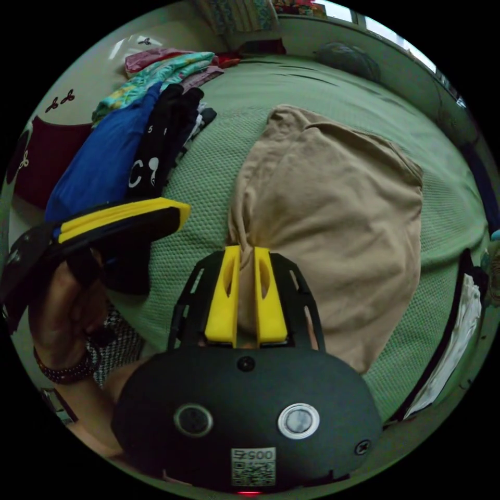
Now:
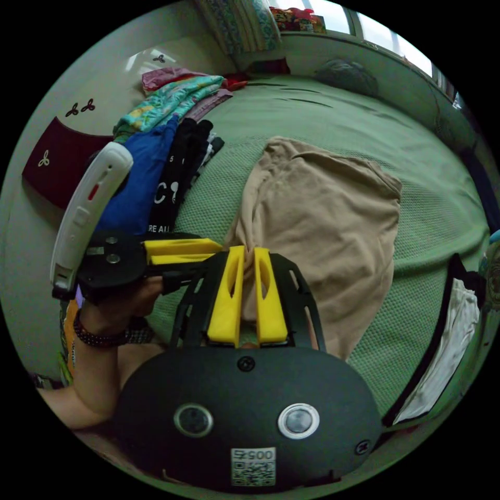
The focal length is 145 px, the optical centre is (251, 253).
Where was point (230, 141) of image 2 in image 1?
[224, 112]
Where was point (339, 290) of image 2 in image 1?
[370, 291]
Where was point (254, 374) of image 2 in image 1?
on the gripper
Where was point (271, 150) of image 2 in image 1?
[278, 118]
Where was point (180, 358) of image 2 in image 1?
on the gripper
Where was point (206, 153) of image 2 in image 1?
[195, 125]
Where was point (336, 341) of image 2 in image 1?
[360, 348]
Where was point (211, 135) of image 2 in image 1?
[200, 105]
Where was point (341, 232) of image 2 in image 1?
[371, 220]
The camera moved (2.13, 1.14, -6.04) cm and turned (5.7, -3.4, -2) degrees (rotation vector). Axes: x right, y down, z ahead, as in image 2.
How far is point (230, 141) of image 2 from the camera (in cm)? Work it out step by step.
In image 1: (224, 112)
Lens distortion: too large to triangulate
Depth by eye ~ 34.2 cm
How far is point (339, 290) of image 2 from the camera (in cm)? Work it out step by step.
In image 1: (370, 291)
Lens distortion: too large to triangulate
Depth by eye ~ 18.4 cm
